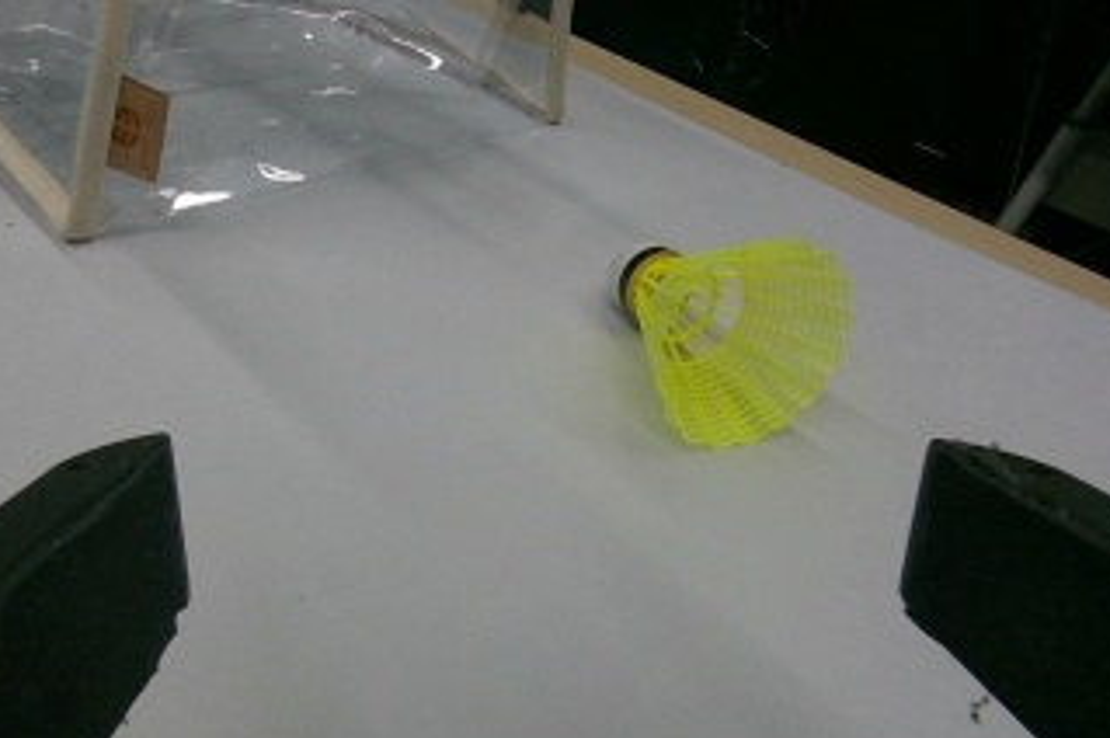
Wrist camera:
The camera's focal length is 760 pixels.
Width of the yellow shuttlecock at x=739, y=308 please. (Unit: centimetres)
5.7 centimetres
